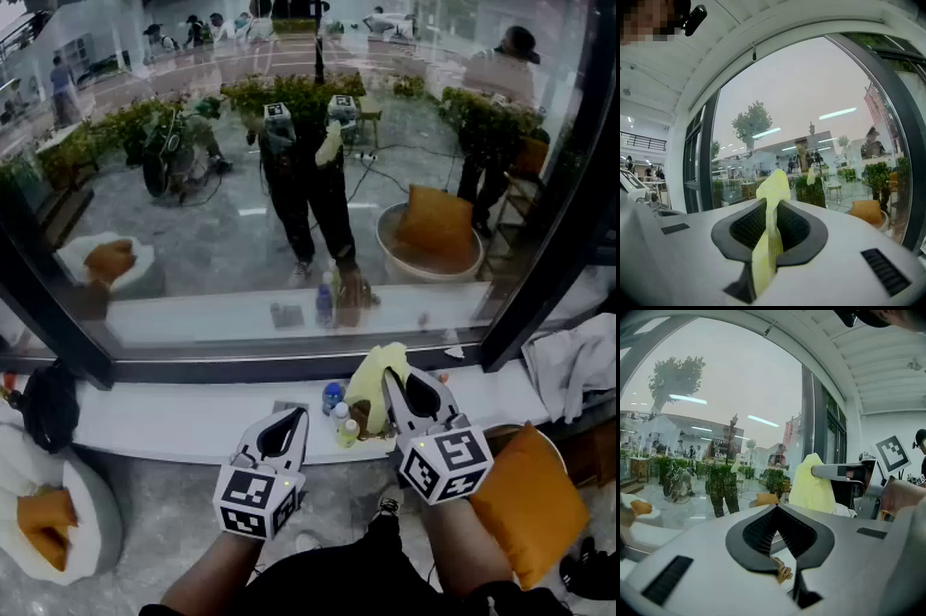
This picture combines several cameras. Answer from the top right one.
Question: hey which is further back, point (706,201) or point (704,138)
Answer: Point (704,138).

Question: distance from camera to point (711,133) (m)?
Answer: 0.979 m.

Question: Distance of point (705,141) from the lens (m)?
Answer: 0.903 m.

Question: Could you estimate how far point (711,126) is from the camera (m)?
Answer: 0.987 m.

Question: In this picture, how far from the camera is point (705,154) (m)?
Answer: 0.872 m.

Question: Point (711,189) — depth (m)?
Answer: 0.857 m.

